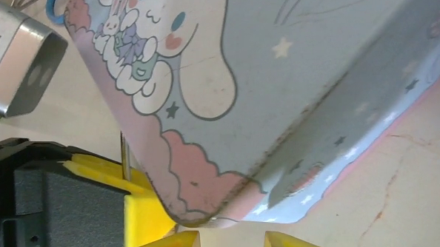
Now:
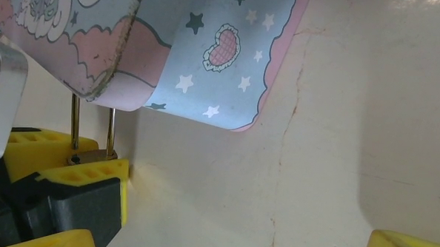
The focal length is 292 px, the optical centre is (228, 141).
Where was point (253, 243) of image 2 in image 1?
out of view
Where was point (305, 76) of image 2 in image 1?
[398, 184]
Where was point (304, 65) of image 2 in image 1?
[399, 172]
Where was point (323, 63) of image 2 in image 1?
[422, 178]
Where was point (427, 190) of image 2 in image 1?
out of view
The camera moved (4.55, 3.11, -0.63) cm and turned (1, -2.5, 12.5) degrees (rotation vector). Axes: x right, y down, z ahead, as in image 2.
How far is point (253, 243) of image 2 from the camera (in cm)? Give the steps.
Same point in image 1: out of view, so can't triangulate
Depth by eye ≈ 12.8 cm
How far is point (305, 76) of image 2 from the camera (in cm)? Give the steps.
Same point in image 1: (398, 184)
Lens distortion: small
Without the rotation = (398, 184) rotated by (-1, 2.5, -12.5) degrees = (422, 150)
Shift in x = 422 − 305 = 117 px
Pixels from centre = 422 − 228 = 194 px
Depth = (focal length × move right − pixels from centre × move ahead) / shift = (292 × 4.55 − 194 × (-0.63)) / 117 = (1328.6 − (-122.22)) / 117 = 1450.82 / 117 = 12.4 cm
